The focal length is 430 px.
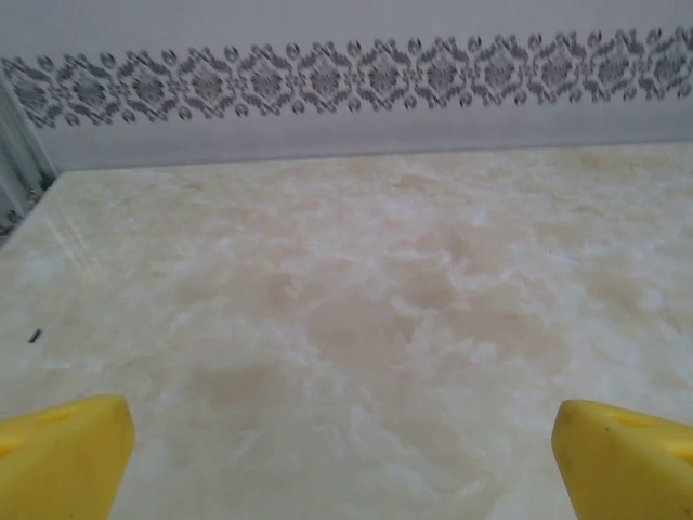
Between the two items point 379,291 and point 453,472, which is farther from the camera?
point 379,291

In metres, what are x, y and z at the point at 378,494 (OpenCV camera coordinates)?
(0.019, 0.114, 0.209)

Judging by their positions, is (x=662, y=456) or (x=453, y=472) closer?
(x=662, y=456)

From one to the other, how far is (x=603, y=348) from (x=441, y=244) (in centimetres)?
13.4

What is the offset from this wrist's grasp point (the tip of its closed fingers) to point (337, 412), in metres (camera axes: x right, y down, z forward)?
(-0.002, 0.050, 0.147)

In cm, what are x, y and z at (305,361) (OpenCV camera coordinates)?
(-2.1, 6.1, 26.6)

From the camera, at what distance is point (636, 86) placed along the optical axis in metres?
0.45

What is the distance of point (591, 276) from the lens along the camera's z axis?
0.31 m

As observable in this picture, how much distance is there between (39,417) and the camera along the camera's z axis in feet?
0.26

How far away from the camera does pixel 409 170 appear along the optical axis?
16.91 inches

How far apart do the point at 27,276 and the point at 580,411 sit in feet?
1.26

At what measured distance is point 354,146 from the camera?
0.48m

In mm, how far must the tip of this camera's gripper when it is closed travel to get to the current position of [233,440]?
161

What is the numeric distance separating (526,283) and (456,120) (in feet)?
0.76

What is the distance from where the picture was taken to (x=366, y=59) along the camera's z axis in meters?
0.42

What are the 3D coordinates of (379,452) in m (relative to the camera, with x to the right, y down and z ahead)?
(0.021, 0.099, 0.223)

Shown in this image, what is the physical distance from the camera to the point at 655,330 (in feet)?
0.90

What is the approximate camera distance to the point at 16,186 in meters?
0.43

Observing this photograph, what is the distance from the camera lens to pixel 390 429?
0.23 meters

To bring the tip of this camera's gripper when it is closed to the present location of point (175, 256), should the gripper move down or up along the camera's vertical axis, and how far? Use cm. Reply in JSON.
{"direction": "up", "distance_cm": 4.0}

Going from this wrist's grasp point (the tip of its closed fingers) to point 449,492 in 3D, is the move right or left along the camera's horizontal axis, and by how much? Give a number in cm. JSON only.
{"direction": "right", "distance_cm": 5.3}

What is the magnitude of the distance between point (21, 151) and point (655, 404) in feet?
1.92

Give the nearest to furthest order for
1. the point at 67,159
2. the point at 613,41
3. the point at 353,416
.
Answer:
the point at 353,416
the point at 613,41
the point at 67,159

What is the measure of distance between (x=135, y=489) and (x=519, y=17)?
487mm

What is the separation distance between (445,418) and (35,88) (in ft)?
1.60

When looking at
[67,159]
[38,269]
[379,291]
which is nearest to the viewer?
[379,291]
